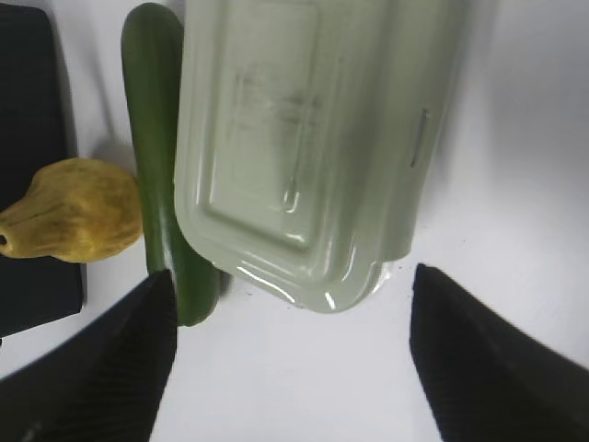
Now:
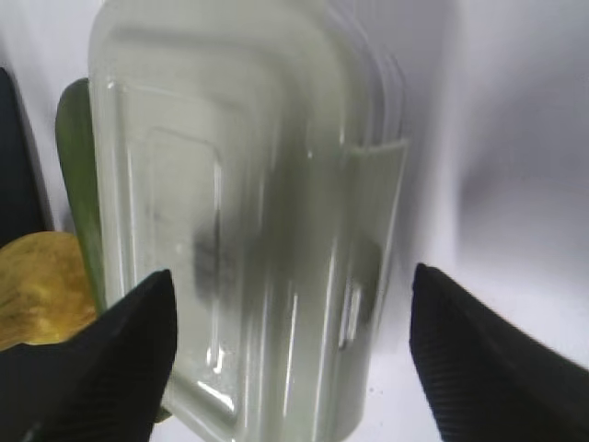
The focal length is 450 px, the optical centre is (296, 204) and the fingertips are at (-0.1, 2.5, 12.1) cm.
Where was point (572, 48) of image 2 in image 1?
out of view
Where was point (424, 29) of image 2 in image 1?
out of view
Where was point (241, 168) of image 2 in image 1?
[344, 17]
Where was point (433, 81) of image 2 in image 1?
out of view
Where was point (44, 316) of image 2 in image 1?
[84, 226]
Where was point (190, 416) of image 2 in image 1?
[258, 260]
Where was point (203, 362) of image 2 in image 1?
[278, 204]
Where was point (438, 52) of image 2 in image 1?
out of view
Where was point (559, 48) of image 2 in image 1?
out of view
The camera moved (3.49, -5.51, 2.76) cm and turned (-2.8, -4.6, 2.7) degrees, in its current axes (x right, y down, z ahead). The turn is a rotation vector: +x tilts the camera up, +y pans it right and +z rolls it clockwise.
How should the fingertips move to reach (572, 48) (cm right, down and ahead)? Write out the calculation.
Same point in image 1: out of view, so can't triangulate
Estimated depth: about 11.5 cm
Right of the camera = (x - centre x) * depth / focal length = (572 - 296) * 11.5 / 450 = 7.1 cm
Down from the camera = (y - centre y) * depth / focal length = (48 - 204) * 11.5 / 450 = -4.0 cm
From the fingertips = (right, down, depth) - fingertips = (7.1, -4.0, 11.5) - (-0.1, 2.5, 12.1) = (7.2, -6.5, -0.6) cm
Between the fingers? no
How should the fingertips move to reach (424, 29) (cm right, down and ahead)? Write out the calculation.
Same point in image 1: out of view, so can't triangulate
Estimated depth: about 13.7 cm
Right of the camera = (x - centre x) * depth / focal length = (424 - 296) * 13.7 / 450 = 3.9 cm
Down from the camera = (y - centre y) * depth / focal length = (29 - 204) * 13.7 / 450 = -5.3 cm
From the fingertips = (right, down, depth) - fingertips = (3.9, -5.3, 13.7) - (-0.1, 2.5, 12.1) = (4.0, -7.8, 1.6) cm
Between the fingers? no
